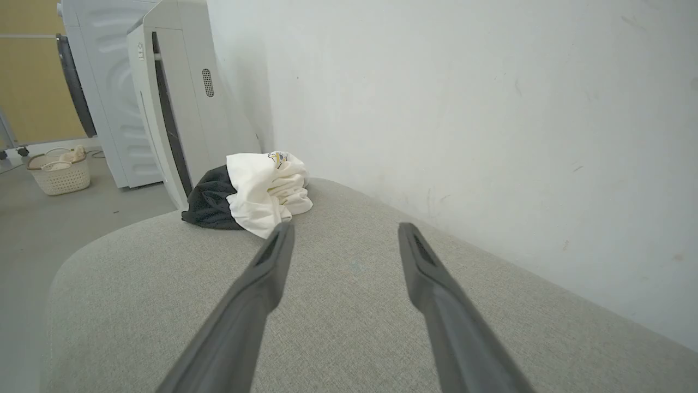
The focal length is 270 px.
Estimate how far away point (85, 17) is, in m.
1.102
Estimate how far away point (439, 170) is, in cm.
58.1
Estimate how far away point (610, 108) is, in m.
0.351
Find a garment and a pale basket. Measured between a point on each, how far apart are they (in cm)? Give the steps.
Garment: pixel (251, 196), depth ~ 36.3 cm
Pale basket: pixel (59, 173), depth ~ 139.1 cm
Difference in the image plane ~ 146.9 cm
Depth difference = 139.1 - 36.3 = 102.8 cm
Straight-line distance = sqrt(difference in the image plane**2 + depth difference**2) = sqrt(146.9**2 + 102.8**2) = 179.3 cm
